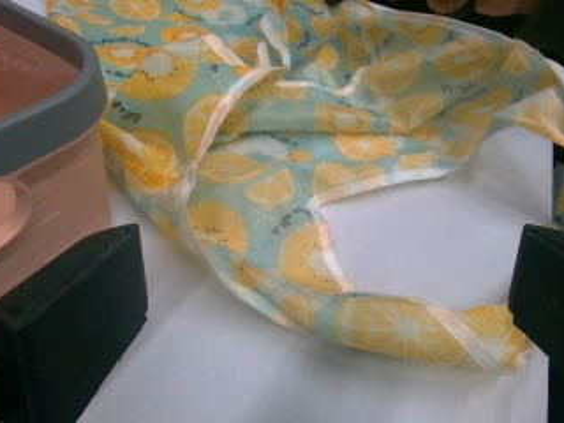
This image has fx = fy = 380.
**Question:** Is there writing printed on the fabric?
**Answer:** Yes, small dark lettering.

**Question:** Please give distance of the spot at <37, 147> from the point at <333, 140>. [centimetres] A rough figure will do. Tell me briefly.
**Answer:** 20 cm

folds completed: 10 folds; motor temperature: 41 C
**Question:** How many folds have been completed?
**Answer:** 10 folds have been completed.

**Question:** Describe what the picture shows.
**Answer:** A thin, citrus-patterned fabric item with light edging lies crumpled on a white surface beside a plastic container, seen between a gripper's black jaws.

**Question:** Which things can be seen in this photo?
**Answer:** A fruit-print cloth with pale trim, a pink container with a grey rim, a white surface and two dark gripper jaws are in view.

